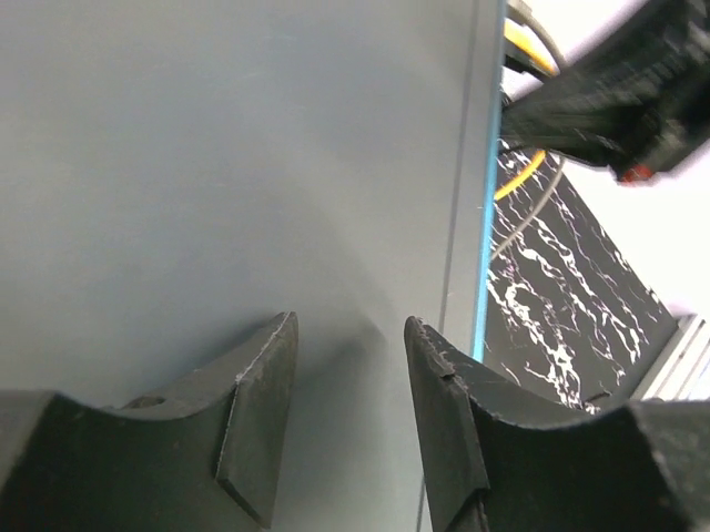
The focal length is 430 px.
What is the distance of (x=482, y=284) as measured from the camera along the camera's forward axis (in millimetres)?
189

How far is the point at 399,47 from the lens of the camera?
21.0 centimetres

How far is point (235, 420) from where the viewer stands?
77mm

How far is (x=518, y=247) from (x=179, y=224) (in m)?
0.578

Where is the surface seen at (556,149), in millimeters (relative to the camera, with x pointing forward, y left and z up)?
(251, -117, 71)

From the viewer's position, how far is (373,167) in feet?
0.611

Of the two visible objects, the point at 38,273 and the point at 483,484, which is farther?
the point at 38,273

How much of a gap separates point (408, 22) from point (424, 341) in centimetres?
17.5

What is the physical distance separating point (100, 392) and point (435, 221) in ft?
0.461

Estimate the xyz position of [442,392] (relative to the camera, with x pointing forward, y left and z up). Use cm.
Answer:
(9.4, -1.9, -2.7)

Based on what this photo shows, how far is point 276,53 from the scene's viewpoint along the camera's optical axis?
0.602 feet

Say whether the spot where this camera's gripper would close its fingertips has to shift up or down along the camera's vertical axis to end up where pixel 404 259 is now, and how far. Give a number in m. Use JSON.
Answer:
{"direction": "up", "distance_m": 0.023}

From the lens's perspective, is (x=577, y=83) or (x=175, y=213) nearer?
(x=175, y=213)

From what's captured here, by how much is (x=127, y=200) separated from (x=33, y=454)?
5.12 inches

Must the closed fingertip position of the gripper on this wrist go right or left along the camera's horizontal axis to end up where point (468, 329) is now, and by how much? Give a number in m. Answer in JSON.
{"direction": "right", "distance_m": 0.049}

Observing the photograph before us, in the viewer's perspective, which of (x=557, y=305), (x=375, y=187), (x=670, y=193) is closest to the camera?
(x=375, y=187)

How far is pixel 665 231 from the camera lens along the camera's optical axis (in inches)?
28.57

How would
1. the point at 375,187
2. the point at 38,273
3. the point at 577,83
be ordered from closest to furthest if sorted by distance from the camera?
the point at 38,273 < the point at 375,187 < the point at 577,83

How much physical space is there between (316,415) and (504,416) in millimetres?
99

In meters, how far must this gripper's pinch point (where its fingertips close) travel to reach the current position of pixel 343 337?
0.015

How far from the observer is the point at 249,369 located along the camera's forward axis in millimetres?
93

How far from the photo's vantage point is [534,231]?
2.183ft

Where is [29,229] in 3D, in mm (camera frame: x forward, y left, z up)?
(133, 102, 13)

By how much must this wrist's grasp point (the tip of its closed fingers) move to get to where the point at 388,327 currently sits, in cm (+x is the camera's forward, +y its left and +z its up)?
(2.1, -1.5, -0.3)

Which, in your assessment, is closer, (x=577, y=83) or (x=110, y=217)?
(x=110, y=217)

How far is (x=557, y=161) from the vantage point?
735mm

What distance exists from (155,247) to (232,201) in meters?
0.032
